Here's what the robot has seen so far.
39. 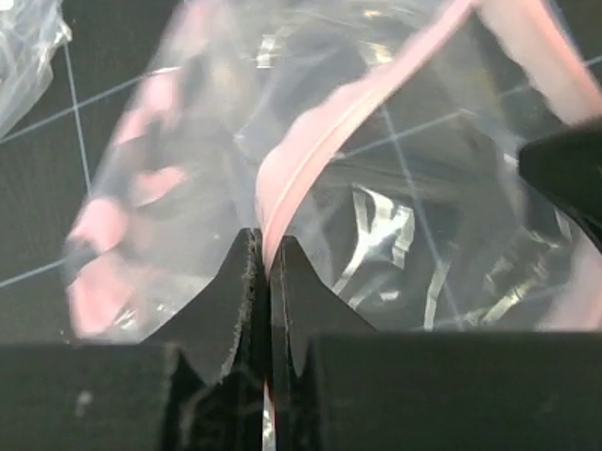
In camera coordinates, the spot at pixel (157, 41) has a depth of four hundred eight millimetres.
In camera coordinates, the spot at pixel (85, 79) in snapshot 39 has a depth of four hundred twenty-two millimetres.
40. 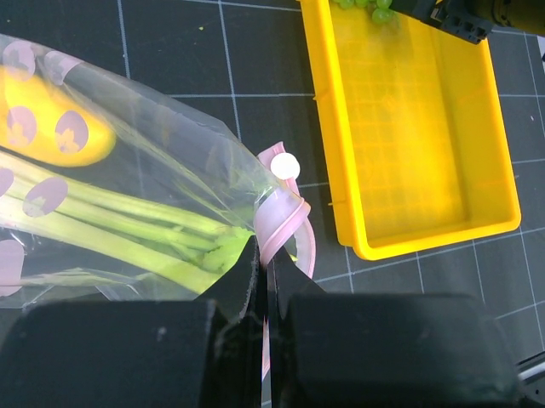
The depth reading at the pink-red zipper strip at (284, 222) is one hundred twenty-seven millimetres.
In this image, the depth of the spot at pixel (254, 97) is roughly three hundred sixty-eight millimetres.
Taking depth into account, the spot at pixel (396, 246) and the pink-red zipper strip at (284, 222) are two hundred fifty millimetres apart.
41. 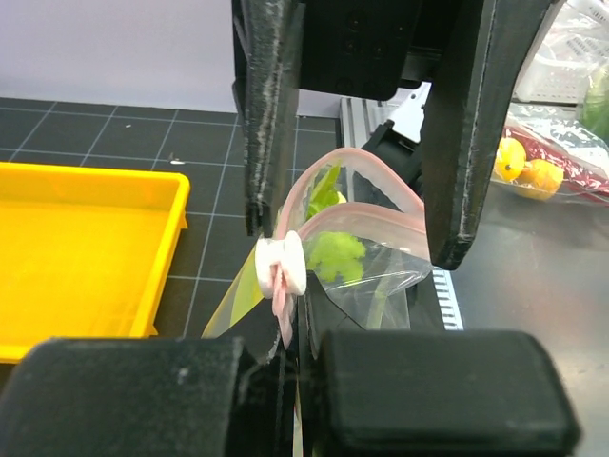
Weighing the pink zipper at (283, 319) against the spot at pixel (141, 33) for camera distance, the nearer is the pink zipper at (283, 319).
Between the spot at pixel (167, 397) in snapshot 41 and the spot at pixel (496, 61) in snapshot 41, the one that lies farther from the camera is the spot at pixel (496, 61) in snapshot 41.
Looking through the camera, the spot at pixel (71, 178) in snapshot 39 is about four hundred twelve millimetres away.
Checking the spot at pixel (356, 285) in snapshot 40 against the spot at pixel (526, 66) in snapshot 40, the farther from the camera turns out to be the spot at pixel (526, 66) in snapshot 40.
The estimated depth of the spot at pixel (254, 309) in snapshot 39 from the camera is one hundred five millimetres.
